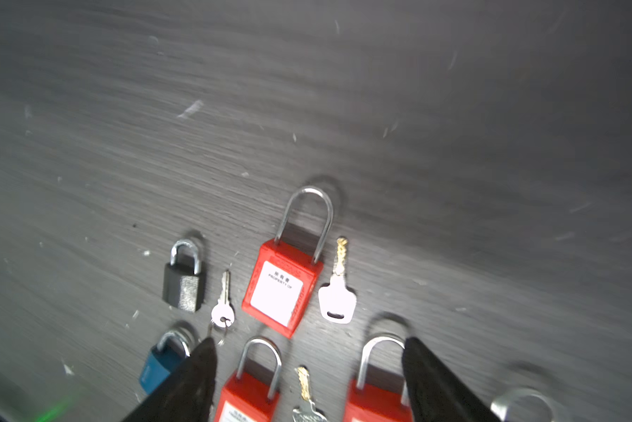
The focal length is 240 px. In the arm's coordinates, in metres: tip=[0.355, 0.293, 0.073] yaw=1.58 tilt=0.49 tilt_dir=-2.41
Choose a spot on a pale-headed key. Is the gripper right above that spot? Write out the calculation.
Pale-headed key: at (336, 297)
Spot straight below the gripper: (343, 286)
Gap right in the image ≈ -0.004 m
Gap up in the image ≈ -0.008 m
Image right, in the arm's axes = (cos(yaw), sin(yaw)) = (cos(1.58), sin(1.58)) = (-0.009, 1.000)
Image up, in the arm's axes = (-sin(yaw), cos(yaw)) = (-1.000, -0.009)
Move = gap right · image right + gap up · image up = -0.004 · (-0.009, 1.000) + (-0.008) · (-1.000, -0.009) = (0.008, -0.004) m
Target = tip + move = (0.355, 0.293) + (0.008, -0.004) = (0.363, 0.289) m
Length of the move = √(0.008² + (-0.004)²) = 0.009 m
Lined up (within 0.02 m)? 0.009 < 0.02, so yes
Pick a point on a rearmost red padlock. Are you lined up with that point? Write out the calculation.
Rearmost red padlock: at (278, 293)
Spot straight below the gripper: (343, 286)
Gap right in the image ≈ -0.036 m
Gap up in the image ≈ -0.002 m
Image right, in the arm's axes = (cos(yaw), sin(yaw)) = (cos(1.58), sin(1.58)) = (-0.009, 1.000)
Image up, in the arm's axes = (-sin(yaw), cos(yaw)) = (-1.000, -0.009)
Move = gap right · image right + gap up · image up = -0.036 · (-0.009, 1.000) + (-0.002) · (-1.000, -0.009) = (0.002, -0.036) m
Target = tip + move = (0.355, 0.293) + (0.002, -0.036) = (0.357, 0.257) m
Length of the move = √(0.002² + (-0.036)²) = 0.036 m
Lined up (within 0.02 m)? 0.036 ≥ 0.02, so no
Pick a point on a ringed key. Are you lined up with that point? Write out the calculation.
Ringed key: at (224, 309)
Spot straight below the gripper: (343, 286)
Gap right in the image ≈ -0.092 m
Gap up in the image ≈ -0.028 m
Image right, in the arm's axes = (cos(yaw), sin(yaw)) = (cos(1.58), sin(1.58)) = (-0.009, 1.000)
Image up, in the arm's axes = (-sin(yaw), cos(yaw)) = (-1.000, -0.009)
Move = gap right · image right + gap up · image up = -0.092 · (-0.009, 1.000) + (-0.028) · (-1.000, -0.009) = (0.029, -0.092) m
Target = tip + move = (0.355, 0.293) + (0.029, -0.092) = (0.384, 0.201) m
Length of the move = √(0.029² + (-0.092)²) = 0.096 m
Lined up (within 0.02 m)? 0.096 ≥ 0.02, so no
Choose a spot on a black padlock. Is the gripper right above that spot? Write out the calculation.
Black padlock: at (183, 282)
Spot straight below the gripper: (343, 286)
Gap right in the image ≈ -0.118 m
Gap up in the image ≈ -0.007 m
Image right, in the arm's axes = (cos(yaw), sin(yaw)) = (cos(1.58), sin(1.58)) = (-0.009, 1.000)
Image up, in the arm's axes = (-sin(yaw), cos(yaw)) = (-1.000, -0.009)
Move = gap right · image right + gap up · image up = -0.118 · (-0.009, 1.000) + (-0.007) · (-1.000, -0.009) = (0.008, -0.118) m
Target = tip + move = (0.355, 0.293) + (0.008, -0.118) = (0.363, 0.175) m
Length of the move = √(0.008² + (-0.118)²) = 0.118 m
Lined up (within 0.02 m)? 0.118 ≥ 0.02, so no
